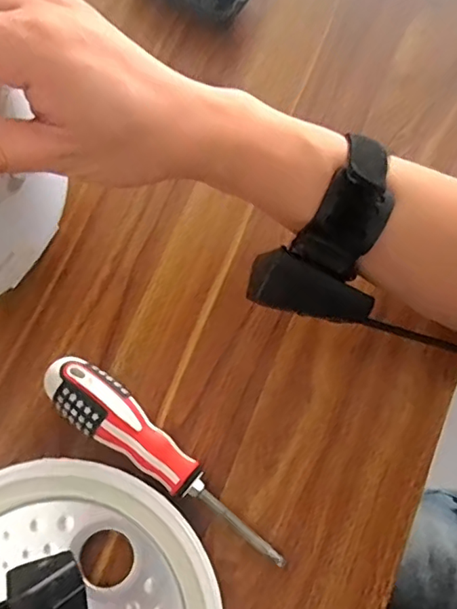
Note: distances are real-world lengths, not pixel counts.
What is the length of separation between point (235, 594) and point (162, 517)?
0.069 meters

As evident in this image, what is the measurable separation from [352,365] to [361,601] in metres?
0.149

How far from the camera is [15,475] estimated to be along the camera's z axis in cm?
33.3

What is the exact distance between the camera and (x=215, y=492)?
1.109 feet

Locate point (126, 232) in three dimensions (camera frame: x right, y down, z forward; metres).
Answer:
(-0.073, -0.051, 0.404)

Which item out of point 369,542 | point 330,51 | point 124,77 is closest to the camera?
point 124,77

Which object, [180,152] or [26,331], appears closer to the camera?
[180,152]

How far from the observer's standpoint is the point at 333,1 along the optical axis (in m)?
0.449

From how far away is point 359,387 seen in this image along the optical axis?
1.161ft

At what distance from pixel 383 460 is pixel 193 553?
13.3 cm

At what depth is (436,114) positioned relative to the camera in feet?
1.362

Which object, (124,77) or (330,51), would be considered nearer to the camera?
(124,77)

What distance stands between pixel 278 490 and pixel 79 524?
0.125 metres

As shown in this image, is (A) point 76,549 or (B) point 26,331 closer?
(A) point 76,549

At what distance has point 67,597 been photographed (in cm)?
23.0

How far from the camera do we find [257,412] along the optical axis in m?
0.354

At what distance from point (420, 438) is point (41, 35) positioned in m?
0.302

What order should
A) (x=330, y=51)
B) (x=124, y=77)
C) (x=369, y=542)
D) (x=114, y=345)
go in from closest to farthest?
(x=124, y=77) → (x=369, y=542) → (x=114, y=345) → (x=330, y=51)

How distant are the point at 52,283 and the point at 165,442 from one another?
0.471ft

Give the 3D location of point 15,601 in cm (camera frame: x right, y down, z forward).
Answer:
(-8.6, 12.0, 21.8)

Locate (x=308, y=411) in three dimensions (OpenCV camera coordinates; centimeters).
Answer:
(5.3, 7.2, 35.3)

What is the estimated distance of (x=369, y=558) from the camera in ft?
1.064

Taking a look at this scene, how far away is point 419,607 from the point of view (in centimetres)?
41.1
